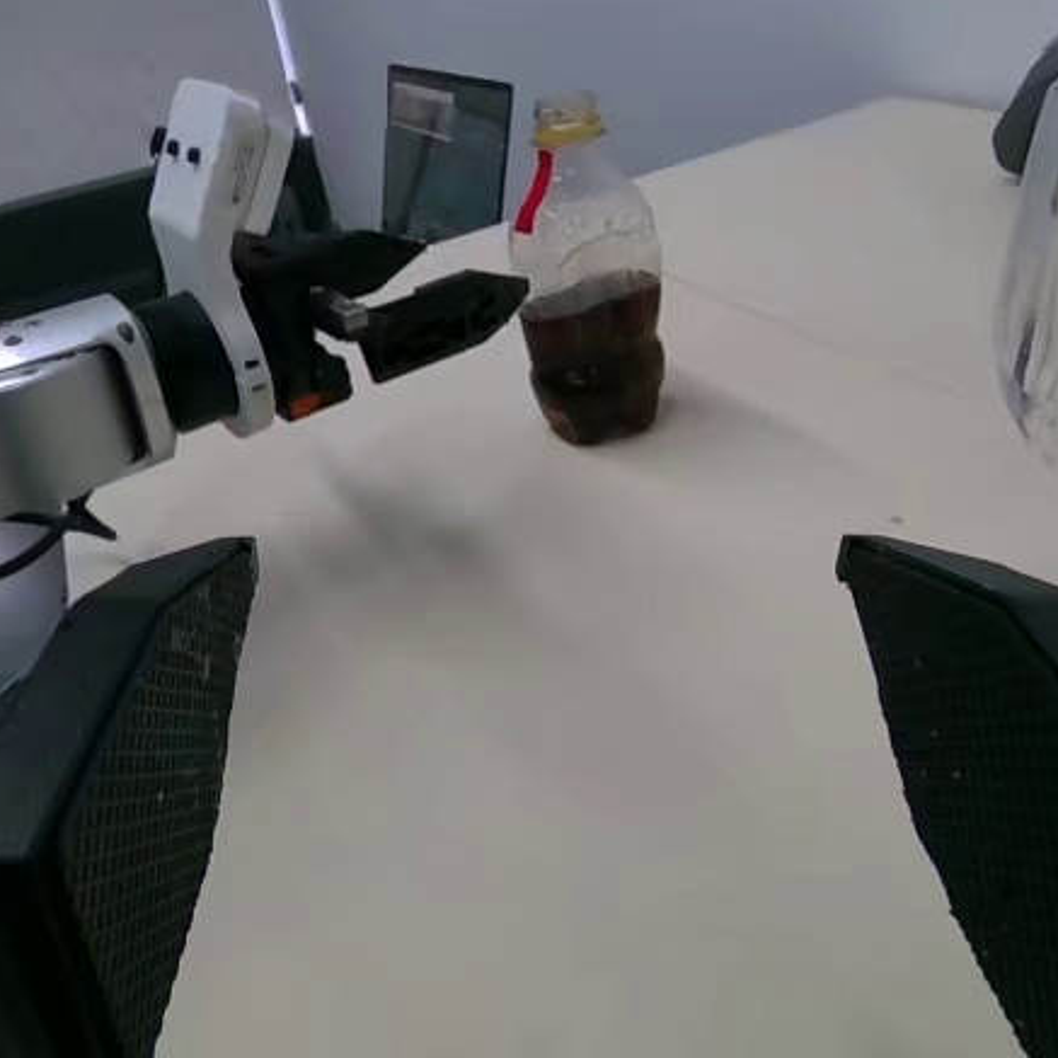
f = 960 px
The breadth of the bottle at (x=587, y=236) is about 54 mm.
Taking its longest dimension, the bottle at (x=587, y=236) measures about 148 mm.
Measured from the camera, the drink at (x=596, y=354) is 406 mm away.
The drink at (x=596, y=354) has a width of 57 mm.
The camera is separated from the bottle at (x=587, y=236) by 385 mm.
